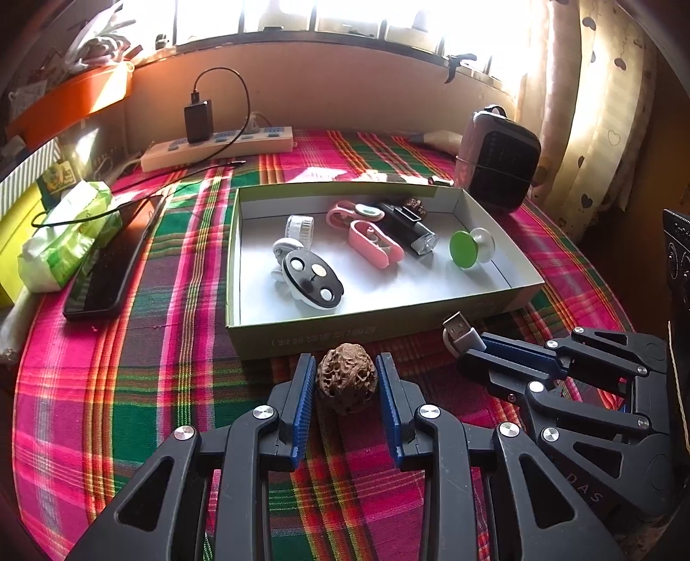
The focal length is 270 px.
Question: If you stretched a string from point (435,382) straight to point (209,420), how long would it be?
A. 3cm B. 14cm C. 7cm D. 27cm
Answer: B.

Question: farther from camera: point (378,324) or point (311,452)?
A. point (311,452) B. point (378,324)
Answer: B.

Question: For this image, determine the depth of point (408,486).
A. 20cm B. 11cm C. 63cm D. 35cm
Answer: B.

